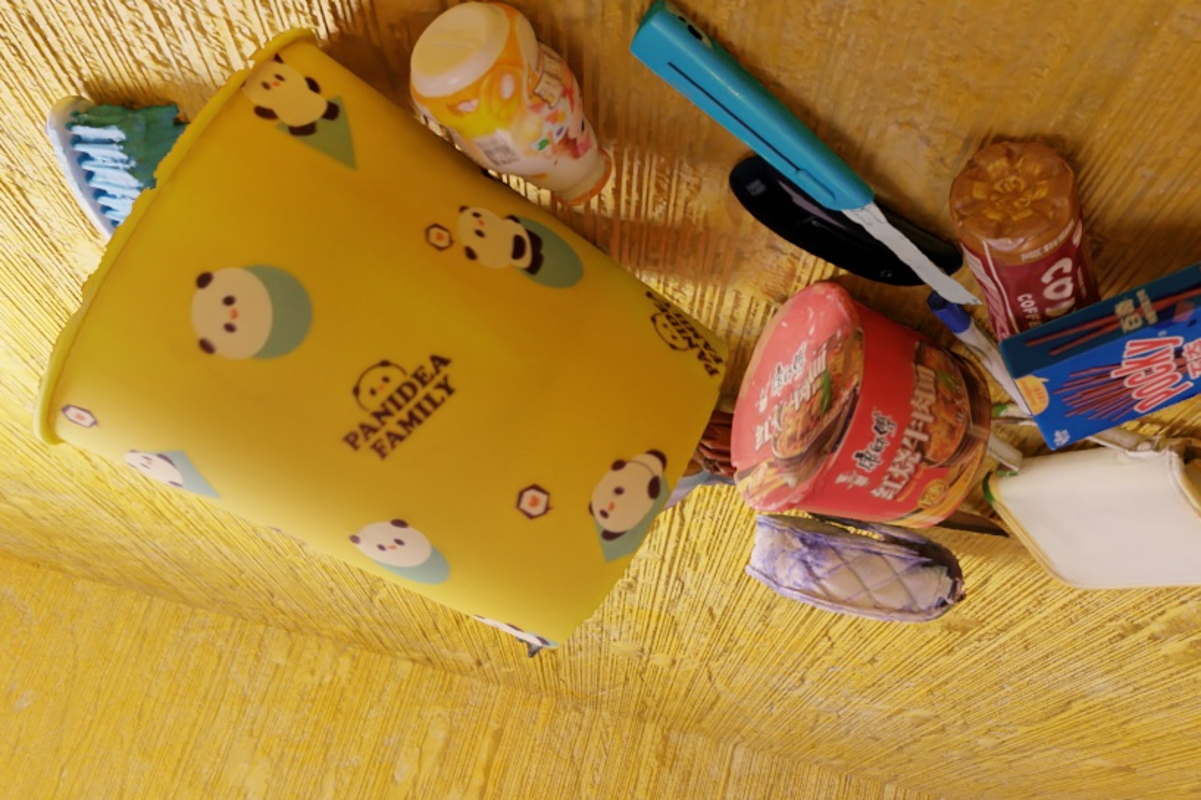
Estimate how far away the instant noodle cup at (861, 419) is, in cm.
79.5
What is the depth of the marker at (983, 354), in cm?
80.7
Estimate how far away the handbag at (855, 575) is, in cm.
109.1
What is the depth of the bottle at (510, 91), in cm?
63.0
